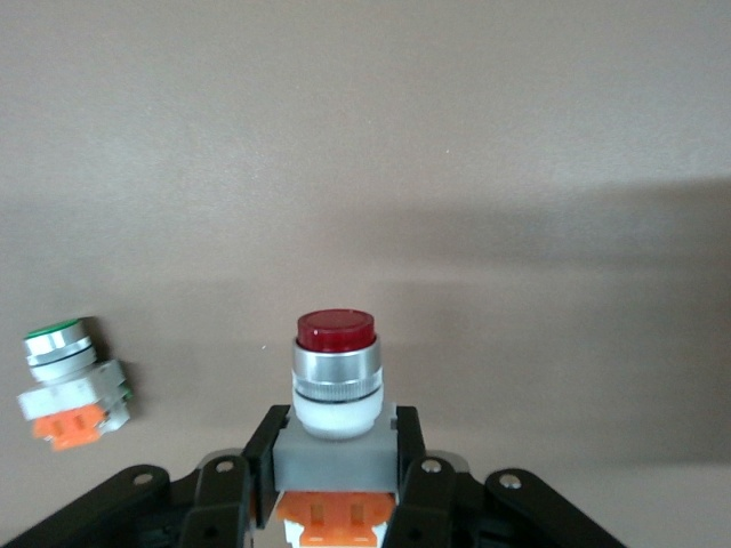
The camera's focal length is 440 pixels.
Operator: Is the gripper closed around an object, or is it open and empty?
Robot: The gripper appears to be closed around an object.
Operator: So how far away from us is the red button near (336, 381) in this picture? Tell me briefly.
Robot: Estimated at 12.6 cm.
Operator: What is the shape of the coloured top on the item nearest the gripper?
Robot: It is a short, round cylinder with a nearly flat top.
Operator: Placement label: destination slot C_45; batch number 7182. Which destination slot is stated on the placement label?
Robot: Slot C_45
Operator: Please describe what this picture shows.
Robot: The picture shows a black gripper around a red-topped push button with a grey and orange base, while a similar green-topped one lies to the left on a plain grey-beige surface.
